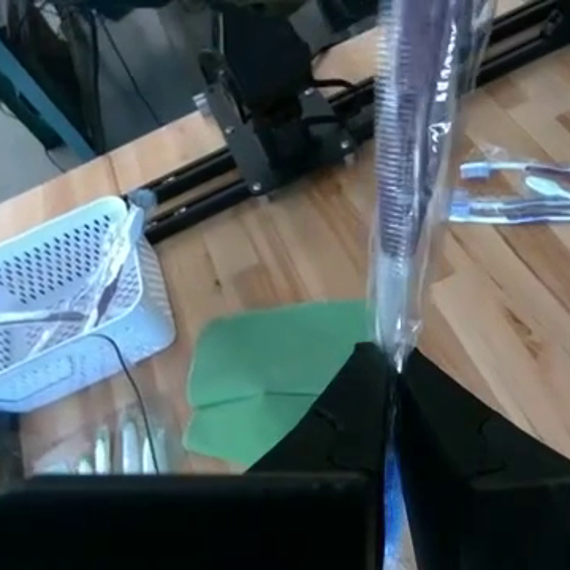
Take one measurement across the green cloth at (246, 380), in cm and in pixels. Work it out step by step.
Real size: about 16.9 cm
Edge pixels: (188, 449), (311, 303)
Size in the image = sqrt((311 - 188)^2 + (449 - 303)^2) = 191 px
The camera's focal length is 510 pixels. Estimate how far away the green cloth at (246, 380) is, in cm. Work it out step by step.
Distance = focal length * real size / size in the image = 510 * 16.9 / 191 = 45.1 cm
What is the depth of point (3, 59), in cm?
131.0
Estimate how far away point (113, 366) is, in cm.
47.7
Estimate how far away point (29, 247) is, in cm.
49.4
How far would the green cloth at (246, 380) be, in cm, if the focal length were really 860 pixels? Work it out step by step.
Distance = focal length * real size / size in the image = 860 * 16.9 / 191 = 76.1 cm
